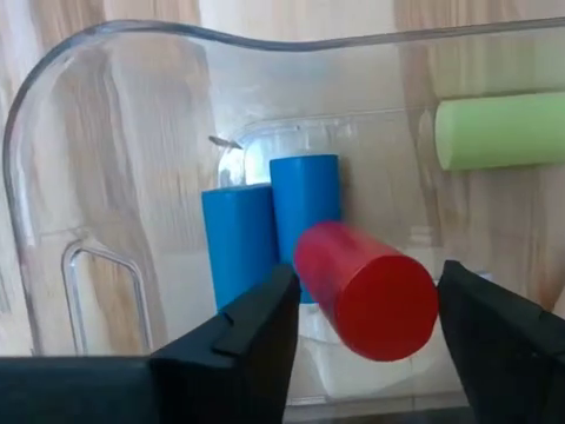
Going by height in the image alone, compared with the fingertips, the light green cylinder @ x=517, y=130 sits higher.
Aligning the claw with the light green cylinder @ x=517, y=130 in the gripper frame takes 6.3cm to the right and 3.6cm up.
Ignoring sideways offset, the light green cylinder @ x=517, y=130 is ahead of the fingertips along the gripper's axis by 5.7cm.
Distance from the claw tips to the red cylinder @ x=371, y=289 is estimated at 1.6cm.
